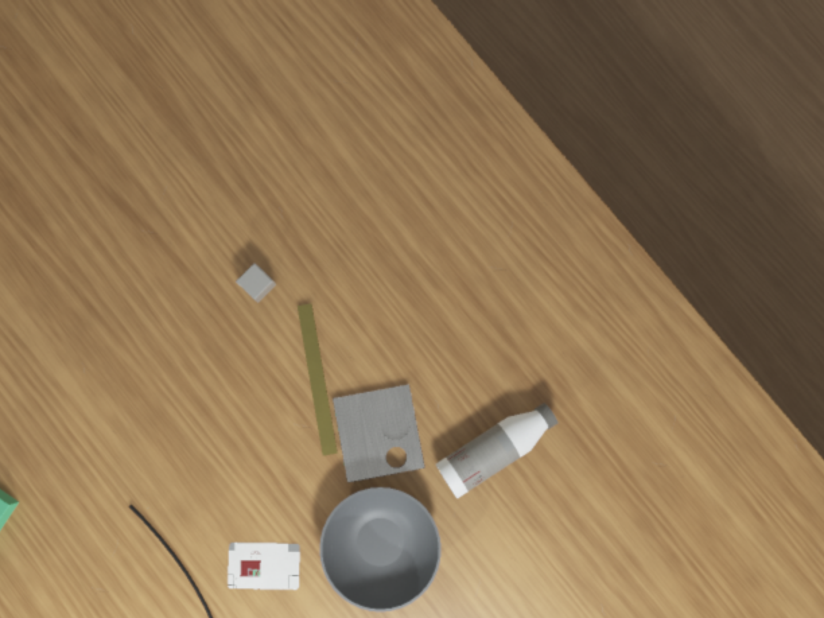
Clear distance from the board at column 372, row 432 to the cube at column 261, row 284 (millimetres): 153
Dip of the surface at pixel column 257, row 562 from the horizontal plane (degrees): 0
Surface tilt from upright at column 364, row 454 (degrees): 90
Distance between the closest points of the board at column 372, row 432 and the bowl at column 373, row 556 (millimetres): 24
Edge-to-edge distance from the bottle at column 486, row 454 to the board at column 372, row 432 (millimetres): 14
